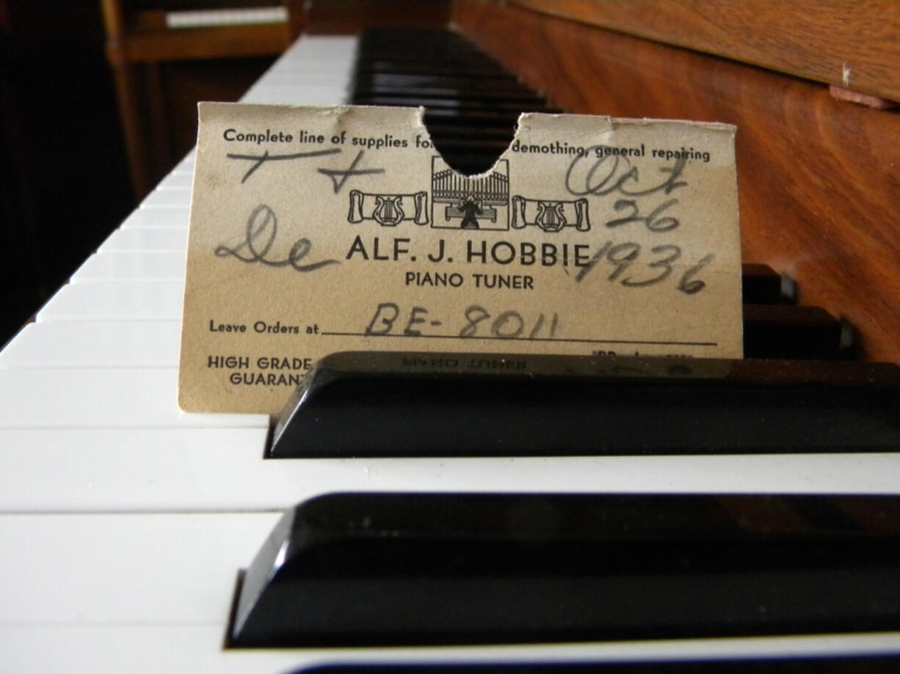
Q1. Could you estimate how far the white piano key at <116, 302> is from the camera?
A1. 10.1 inches

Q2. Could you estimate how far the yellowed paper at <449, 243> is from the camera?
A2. 8.7 inches

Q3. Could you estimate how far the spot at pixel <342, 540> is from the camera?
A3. 7.0 inches

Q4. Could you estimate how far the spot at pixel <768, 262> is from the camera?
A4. 10.1 inches

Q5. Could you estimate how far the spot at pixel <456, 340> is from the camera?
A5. 8.7 inches

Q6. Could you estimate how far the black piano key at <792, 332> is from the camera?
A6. 9.0 inches

